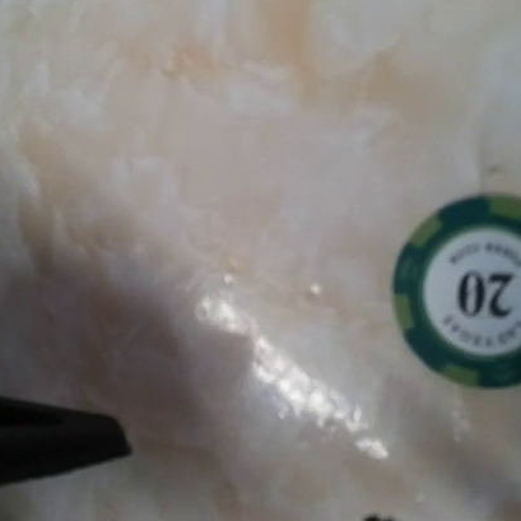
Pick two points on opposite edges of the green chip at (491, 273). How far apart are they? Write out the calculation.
True span ~ 4.0 cm
Edges: (491, 195), (491, 387)
Span in the image = 387 - 195 = 192 px
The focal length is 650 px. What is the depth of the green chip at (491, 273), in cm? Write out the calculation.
Depth = focal length * true span / span in the image = 650 * 4.0 / 192 = 13.5 cm
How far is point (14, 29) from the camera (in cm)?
21.2
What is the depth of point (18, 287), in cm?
20.1
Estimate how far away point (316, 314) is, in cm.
14.9
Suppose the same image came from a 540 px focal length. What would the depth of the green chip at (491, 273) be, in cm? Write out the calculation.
Depth = focal length * true span / span in the image = 540 * 4.0 / 192 = 11.2 cm
